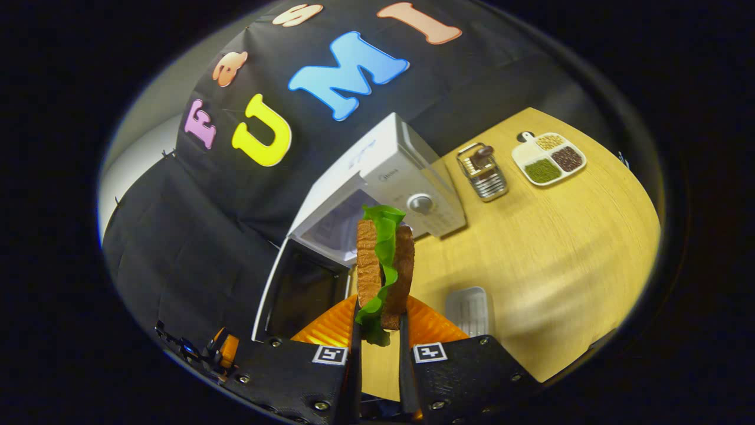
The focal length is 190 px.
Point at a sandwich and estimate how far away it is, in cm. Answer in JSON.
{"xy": [384, 236], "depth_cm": 11.0}
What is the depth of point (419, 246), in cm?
43.6
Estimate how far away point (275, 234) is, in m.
0.89
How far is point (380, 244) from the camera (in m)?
0.11
